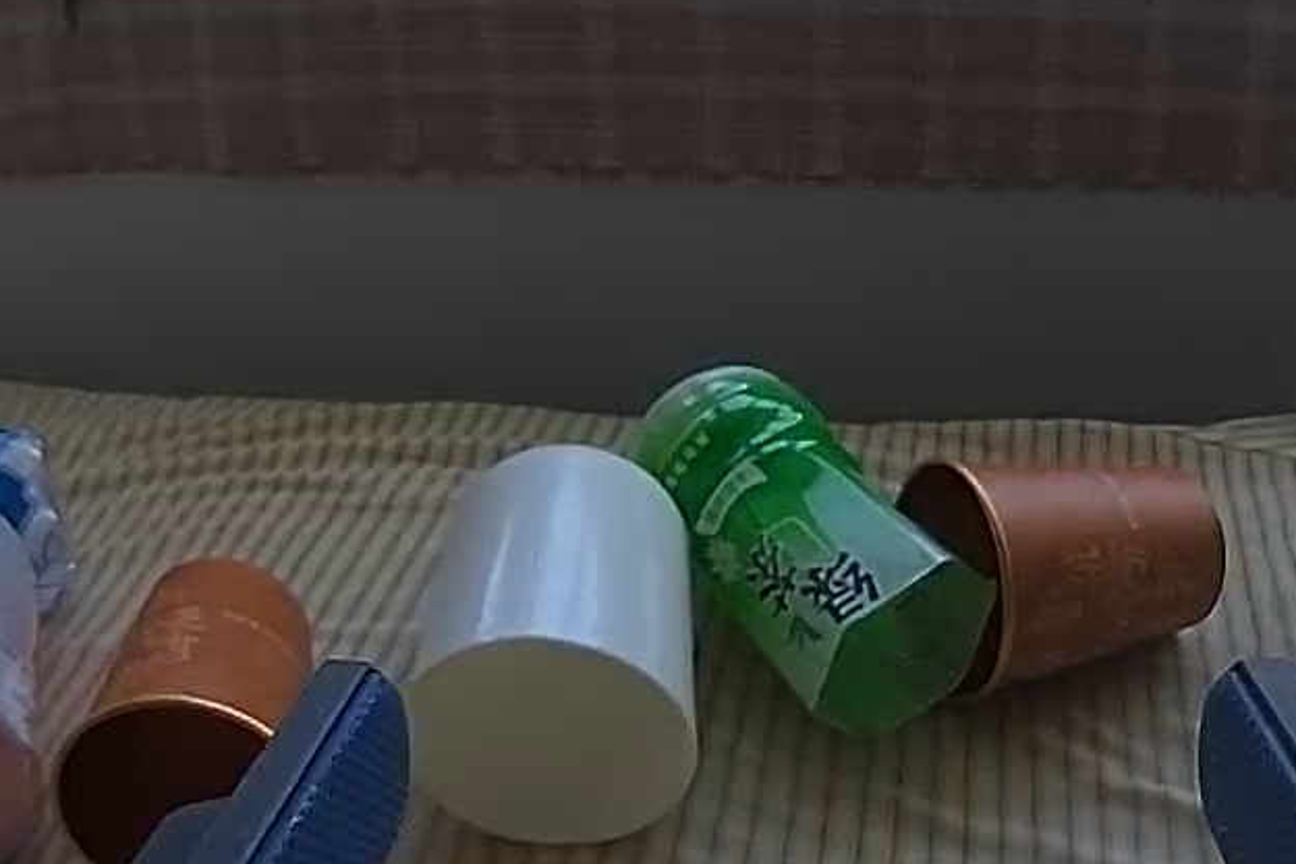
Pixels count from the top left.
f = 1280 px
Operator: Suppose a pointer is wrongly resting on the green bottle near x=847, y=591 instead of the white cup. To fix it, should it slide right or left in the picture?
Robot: left
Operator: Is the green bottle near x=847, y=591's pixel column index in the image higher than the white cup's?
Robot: yes
